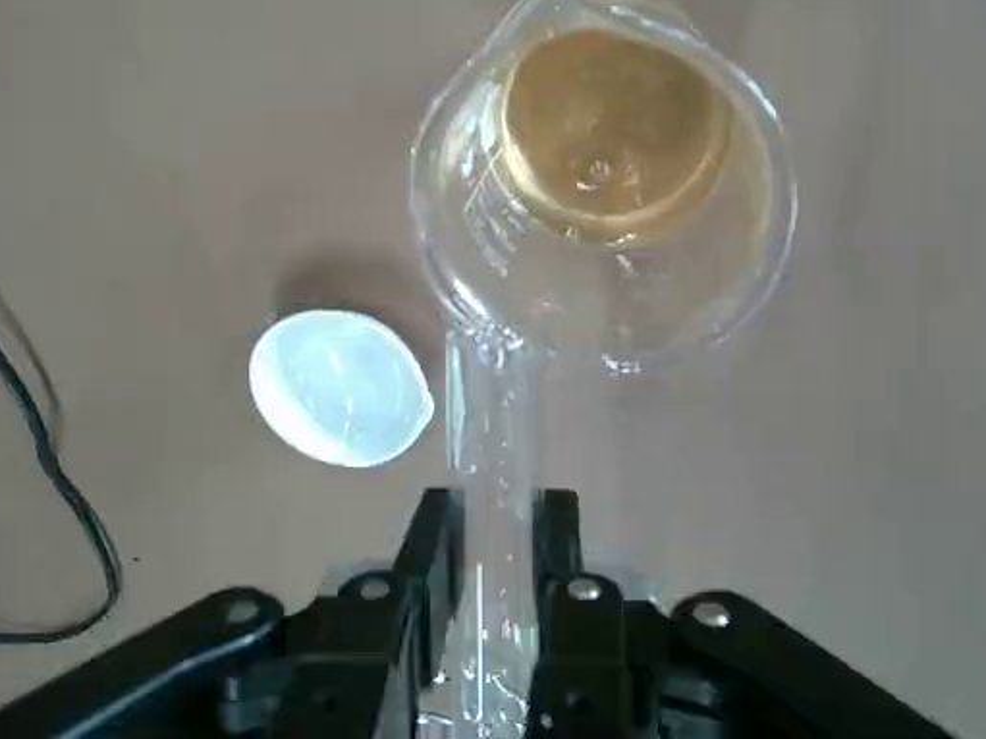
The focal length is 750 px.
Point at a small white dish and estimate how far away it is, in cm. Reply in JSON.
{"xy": [338, 383], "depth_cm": 27.6}
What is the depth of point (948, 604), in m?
0.323
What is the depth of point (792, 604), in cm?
33.3
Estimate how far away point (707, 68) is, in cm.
21.8
